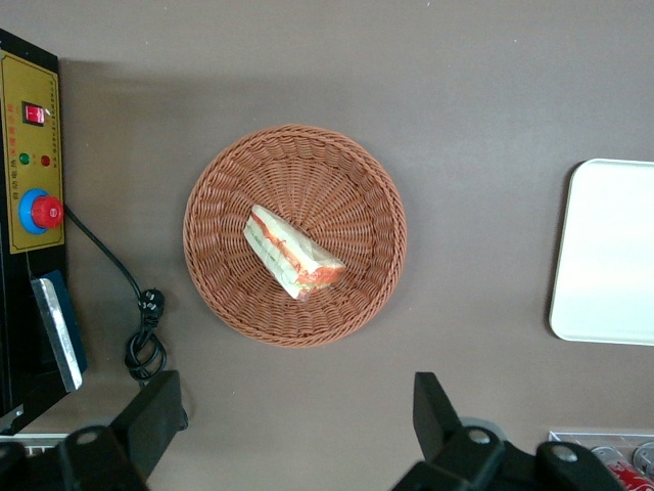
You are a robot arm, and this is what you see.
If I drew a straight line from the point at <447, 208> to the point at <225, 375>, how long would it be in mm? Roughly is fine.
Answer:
415
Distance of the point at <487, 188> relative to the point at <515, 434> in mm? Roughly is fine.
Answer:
385
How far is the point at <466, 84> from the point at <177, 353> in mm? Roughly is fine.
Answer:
572
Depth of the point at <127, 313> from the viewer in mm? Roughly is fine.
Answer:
591
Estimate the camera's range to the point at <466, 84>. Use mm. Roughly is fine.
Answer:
542
